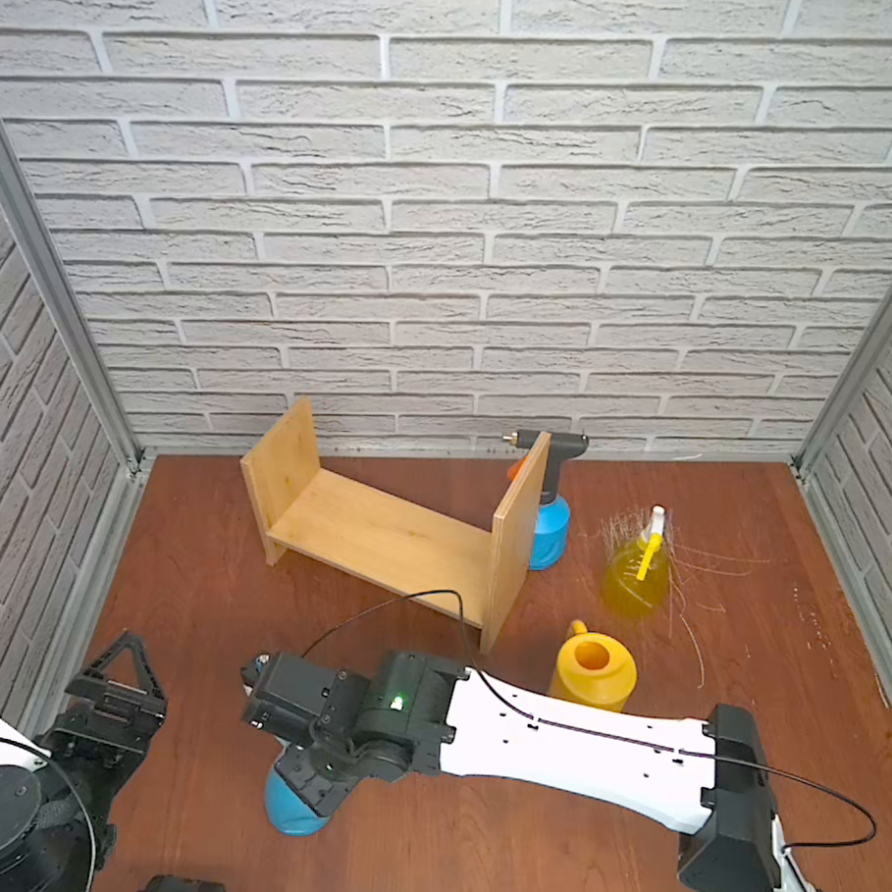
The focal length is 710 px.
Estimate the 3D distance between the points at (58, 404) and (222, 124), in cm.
46.4
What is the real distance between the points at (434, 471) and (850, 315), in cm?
67.7
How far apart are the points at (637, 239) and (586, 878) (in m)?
0.814
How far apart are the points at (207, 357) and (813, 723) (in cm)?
101.8
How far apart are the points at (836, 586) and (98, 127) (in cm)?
118.6
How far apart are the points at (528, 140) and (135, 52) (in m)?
0.458
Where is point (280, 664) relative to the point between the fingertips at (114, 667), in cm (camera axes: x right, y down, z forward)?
14.6, -1.2, -4.8
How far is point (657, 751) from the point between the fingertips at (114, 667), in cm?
42.5
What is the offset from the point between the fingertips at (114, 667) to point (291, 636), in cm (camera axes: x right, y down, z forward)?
5.8, 4.3, 43.6
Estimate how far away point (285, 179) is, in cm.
90.2
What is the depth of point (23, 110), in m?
0.841
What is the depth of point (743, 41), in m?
0.785
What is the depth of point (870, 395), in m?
1.107
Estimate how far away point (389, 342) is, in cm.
109.8
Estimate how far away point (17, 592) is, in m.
0.941
